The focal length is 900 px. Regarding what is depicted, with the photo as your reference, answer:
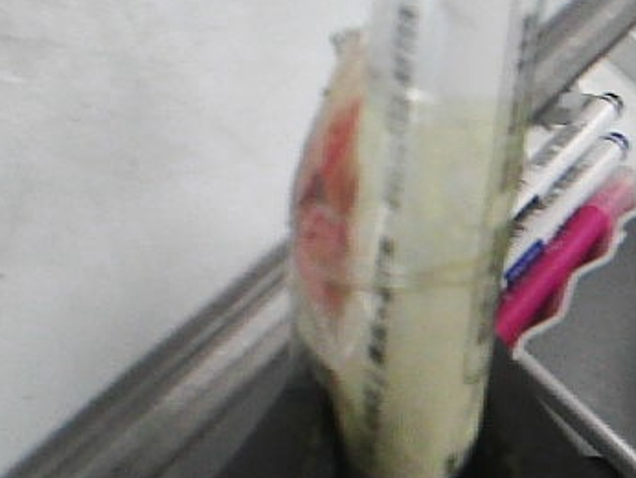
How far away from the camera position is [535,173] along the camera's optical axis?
1.346ft

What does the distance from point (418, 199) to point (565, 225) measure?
0.338 meters

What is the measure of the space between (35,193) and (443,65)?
101 mm

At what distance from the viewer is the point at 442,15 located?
75 mm

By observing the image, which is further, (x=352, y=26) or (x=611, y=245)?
(x=611, y=245)

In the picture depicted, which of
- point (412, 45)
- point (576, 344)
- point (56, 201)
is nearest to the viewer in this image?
point (412, 45)

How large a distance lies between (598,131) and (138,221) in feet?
1.027

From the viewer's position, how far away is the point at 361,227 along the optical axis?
3.53 inches

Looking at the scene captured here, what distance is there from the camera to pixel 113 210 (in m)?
0.169

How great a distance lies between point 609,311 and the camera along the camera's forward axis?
1227mm

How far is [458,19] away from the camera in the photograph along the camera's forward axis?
7.5 centimetres

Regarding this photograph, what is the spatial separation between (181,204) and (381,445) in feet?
0.306

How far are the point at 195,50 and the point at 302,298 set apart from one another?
0.082 m

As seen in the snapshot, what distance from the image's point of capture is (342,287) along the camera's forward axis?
9.5cm

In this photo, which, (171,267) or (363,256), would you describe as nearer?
(363,256)

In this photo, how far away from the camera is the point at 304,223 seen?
4.09 inches

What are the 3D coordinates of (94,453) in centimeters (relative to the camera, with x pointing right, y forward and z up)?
(-4.0, 17.5, -3.8)

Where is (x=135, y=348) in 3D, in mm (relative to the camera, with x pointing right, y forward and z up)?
(-34, 179, -20)

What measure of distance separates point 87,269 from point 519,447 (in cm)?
10.3

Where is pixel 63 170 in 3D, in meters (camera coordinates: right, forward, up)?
(-0.044, 0.162, 0.012)

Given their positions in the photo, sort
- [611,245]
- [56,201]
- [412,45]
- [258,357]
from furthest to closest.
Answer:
[611,245] → [258,357] → [56,201] → [412,45]

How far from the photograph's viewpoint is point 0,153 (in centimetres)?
15.4

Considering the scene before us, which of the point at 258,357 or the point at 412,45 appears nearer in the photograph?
the point at 412,45
